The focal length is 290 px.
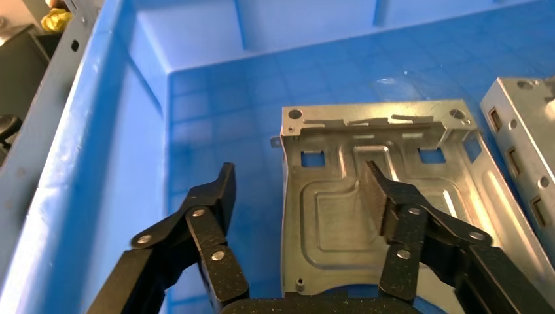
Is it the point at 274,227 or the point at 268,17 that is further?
the point at 268,17

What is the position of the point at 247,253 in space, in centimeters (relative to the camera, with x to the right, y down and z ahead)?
(-1.9, 5.7, 17.5)

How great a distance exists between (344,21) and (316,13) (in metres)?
0.032

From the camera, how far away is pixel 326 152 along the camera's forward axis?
0.653 ft

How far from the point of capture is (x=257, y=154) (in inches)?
8.61

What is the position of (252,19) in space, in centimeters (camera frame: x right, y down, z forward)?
(-2.4, -13.1, 26.4)

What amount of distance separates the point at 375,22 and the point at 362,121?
6.11 inches

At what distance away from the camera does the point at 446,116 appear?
185 millimetres

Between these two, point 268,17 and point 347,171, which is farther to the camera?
point 268,17

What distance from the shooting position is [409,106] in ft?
0.626

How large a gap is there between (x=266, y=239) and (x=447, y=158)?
0.131m

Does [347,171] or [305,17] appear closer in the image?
[347,171]

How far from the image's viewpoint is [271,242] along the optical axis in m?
0.178

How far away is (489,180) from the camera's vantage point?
167 millimetres

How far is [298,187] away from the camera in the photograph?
18.7 cm

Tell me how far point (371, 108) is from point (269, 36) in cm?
14.2

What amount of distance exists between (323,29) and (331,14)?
0.015 m

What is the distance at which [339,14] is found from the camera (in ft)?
0.900

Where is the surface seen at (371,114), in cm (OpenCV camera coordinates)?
(6.2, -3.1, 19.1)

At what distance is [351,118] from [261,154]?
0.072 meters

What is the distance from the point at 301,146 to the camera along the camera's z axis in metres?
0.199
